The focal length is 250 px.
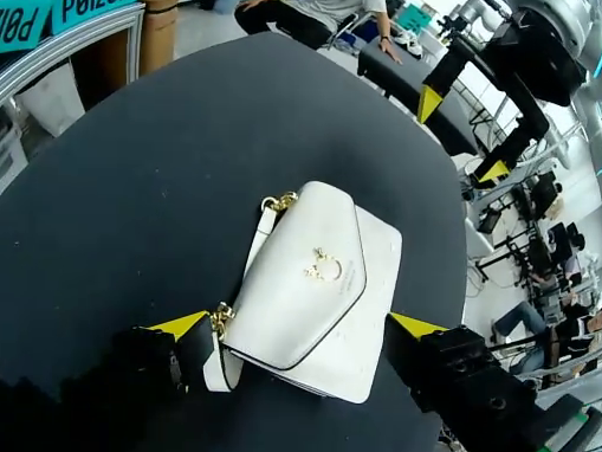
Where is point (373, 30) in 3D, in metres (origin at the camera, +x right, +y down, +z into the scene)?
(1.216, -3.281, 3.118)

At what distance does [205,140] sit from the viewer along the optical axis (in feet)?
0.976

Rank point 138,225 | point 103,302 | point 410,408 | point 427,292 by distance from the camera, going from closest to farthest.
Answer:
point 103,302 < point 138,225 < point 410,408 < point 427,292

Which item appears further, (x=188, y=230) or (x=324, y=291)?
(x=188, y=230)

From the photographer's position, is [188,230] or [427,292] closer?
[188,230]

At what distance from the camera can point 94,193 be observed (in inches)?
8.02

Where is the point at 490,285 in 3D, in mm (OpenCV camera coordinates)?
(1934, 597, 1967)

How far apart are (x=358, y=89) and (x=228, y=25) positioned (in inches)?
110.02

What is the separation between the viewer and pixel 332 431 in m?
0.201

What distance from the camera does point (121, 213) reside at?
21.2 centimetres

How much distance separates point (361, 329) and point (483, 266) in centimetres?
237.7

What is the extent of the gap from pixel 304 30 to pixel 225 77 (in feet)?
3.870

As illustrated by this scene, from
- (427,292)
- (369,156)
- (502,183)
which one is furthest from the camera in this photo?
(502,183)

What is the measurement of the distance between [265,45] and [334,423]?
73.3 centimetres

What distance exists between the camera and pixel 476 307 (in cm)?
171.5

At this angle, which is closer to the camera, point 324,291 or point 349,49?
point 324,291

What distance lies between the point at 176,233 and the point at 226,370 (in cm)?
14.1

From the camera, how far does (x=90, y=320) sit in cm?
15.5

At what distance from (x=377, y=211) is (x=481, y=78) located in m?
4.860

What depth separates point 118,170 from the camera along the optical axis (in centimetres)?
22.8

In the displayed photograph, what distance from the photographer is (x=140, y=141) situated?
0.255 m

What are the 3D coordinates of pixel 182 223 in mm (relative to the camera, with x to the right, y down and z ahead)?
(-122, -3, 239)

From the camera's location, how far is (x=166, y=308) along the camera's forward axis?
0.197 m
